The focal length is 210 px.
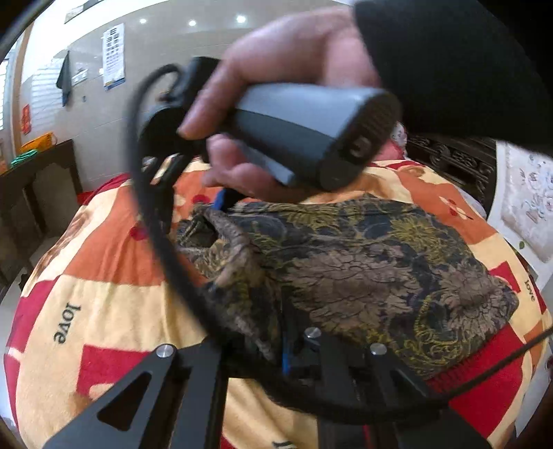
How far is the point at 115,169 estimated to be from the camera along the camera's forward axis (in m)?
1.179

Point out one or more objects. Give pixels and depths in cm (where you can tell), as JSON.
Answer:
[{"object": "patterned garment", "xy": [363, 273], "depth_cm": 20.8}, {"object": "black cable", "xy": [162, 242]}, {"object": "fleece blanket", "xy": [114, 276], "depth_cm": 20.1}]

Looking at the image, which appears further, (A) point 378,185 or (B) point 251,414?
(A) point 378,185

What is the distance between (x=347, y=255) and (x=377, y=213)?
0.118 m

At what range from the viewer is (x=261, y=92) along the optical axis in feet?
0.218

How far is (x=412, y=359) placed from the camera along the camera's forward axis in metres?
0.127

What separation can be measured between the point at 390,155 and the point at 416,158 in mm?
487

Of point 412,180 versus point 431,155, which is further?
point 431,155

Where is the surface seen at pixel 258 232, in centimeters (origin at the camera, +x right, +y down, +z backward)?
(-1.2, -0.4, -27.8)

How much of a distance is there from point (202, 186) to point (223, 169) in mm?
291

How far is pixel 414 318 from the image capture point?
15.3 cm

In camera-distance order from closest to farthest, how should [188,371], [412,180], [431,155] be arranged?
[188,371]
[412,180]
[431,155]

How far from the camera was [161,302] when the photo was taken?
0.189m

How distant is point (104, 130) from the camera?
101.3 centimetres

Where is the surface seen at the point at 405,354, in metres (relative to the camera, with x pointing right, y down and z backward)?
(0.117, 0.101, -0.131)

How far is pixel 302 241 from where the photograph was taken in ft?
0.871

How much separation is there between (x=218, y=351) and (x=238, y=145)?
82mm

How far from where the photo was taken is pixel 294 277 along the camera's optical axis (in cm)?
21.1
